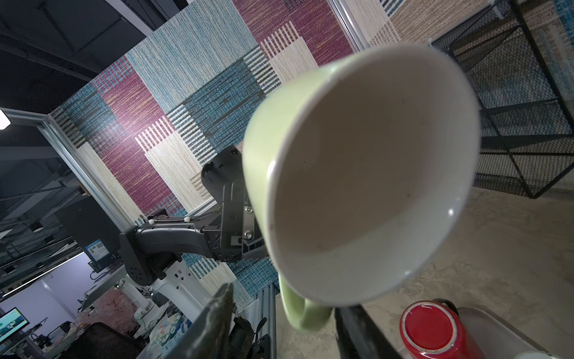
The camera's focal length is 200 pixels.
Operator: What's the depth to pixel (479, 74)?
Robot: Around 45.0 cm.
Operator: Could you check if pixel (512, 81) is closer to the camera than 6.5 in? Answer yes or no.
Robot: no
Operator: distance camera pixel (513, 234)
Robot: Around 41.2 cm.
